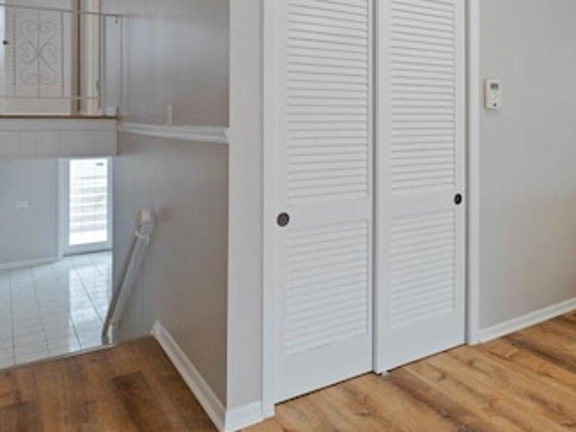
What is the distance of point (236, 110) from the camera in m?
2.32

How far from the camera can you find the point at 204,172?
2.65 meters

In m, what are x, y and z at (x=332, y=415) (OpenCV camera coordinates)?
(0.22, 0.88, 2.54)

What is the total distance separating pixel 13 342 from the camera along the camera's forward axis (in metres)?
5.69

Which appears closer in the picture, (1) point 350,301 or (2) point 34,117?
(1) point 350,301

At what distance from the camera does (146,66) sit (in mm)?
3578

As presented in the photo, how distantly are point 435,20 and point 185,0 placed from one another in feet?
4.36

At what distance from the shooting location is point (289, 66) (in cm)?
243

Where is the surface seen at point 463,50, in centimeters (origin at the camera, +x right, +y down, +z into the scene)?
(101, -96, 292)

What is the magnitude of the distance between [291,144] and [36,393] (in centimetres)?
167

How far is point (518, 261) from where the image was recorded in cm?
332

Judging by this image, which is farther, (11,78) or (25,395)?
(11,78)

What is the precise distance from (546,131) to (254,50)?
2133 mm

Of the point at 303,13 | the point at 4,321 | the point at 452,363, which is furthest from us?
the point at 4,321

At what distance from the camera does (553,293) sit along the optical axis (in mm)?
3526

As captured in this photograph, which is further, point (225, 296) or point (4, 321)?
point (4, 321)

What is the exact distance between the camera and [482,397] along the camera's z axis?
260 centimetres

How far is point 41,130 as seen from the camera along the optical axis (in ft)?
13.9

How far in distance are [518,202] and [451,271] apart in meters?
0.68

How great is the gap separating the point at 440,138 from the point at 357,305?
1017 mm

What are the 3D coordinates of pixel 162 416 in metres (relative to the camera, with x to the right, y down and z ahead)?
(-0.53, 0.87, 2.62)

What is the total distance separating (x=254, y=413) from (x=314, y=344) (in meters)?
0.40

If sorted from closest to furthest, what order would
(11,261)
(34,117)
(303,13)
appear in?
(303,13) < (34,117) < (11,261)
